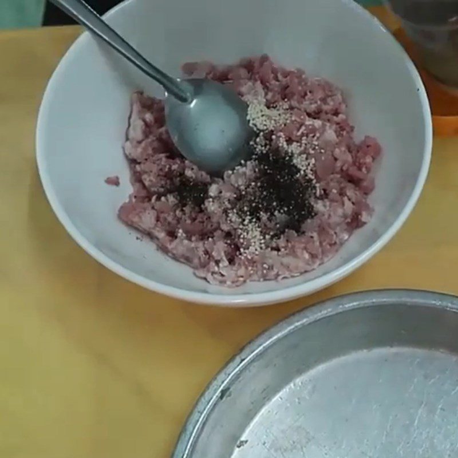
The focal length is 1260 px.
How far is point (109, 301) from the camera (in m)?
0.66
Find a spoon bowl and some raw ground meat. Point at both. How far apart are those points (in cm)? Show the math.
Spoon bowl: pixel (210, 126), depth: about 66.4 cm
Raw ground meat: pixel (212, 195), depth: about 65.0 cm
Difference across the image: about 3.7 cm
Depth difference = 66.4 - 65.0 = 1.4 cm
Straight-line distance = sqrt(difference across the image^2 + depth difference^2) = sqrt(3.7^2 + 1.4^2) = 4.0 cm
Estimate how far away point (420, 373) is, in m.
0.65
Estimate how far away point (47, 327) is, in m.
0.66
